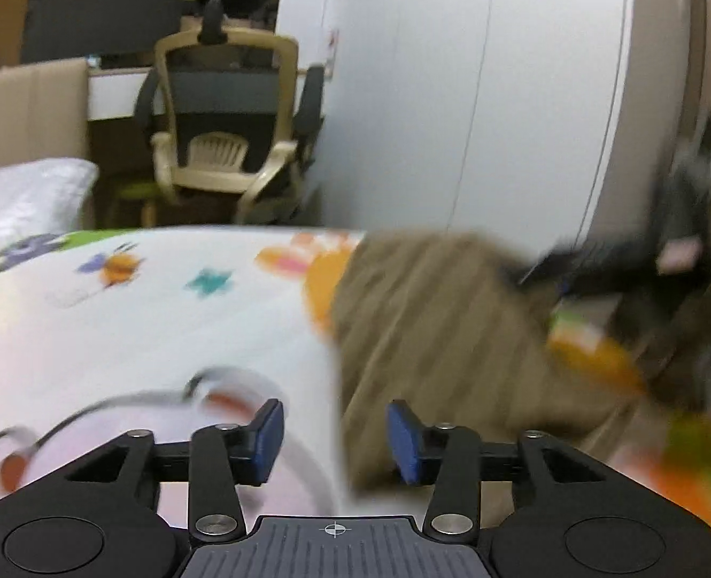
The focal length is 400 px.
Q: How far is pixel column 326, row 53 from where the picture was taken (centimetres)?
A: 142.3 cm.
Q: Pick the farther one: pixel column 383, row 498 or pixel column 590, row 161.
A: Pixel column 590, row 161.
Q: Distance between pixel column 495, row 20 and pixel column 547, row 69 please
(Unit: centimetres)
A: 20.5 cm.
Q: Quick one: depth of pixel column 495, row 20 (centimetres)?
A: 79.4 cm.
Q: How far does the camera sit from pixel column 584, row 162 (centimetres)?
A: 71.2 cm.
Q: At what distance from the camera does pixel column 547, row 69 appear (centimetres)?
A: 72.5 cm.
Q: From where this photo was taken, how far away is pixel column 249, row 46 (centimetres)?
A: 93.8 cm.
